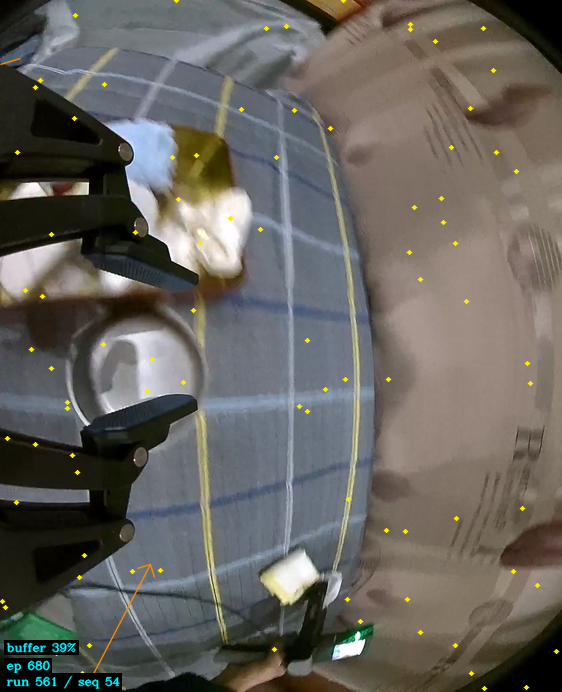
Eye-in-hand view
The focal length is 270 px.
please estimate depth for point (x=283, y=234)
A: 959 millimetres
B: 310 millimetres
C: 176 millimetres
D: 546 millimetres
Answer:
B
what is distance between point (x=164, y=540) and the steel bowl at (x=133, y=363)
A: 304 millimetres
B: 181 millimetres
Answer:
B
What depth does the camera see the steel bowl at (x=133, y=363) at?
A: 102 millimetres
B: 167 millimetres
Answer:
B
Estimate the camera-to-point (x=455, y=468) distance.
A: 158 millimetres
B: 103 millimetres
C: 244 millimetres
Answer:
C
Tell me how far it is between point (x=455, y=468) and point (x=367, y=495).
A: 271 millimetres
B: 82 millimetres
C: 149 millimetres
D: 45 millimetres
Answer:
C
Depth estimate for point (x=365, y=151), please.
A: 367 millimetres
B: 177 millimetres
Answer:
A
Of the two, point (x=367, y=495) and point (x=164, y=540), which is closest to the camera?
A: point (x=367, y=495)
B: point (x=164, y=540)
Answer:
B
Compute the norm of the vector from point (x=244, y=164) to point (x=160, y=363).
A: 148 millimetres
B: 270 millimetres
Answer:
B
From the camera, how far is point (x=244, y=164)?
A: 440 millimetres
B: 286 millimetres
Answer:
B
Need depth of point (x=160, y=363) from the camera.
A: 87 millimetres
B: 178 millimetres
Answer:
B
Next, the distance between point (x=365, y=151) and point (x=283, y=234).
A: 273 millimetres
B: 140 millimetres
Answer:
A
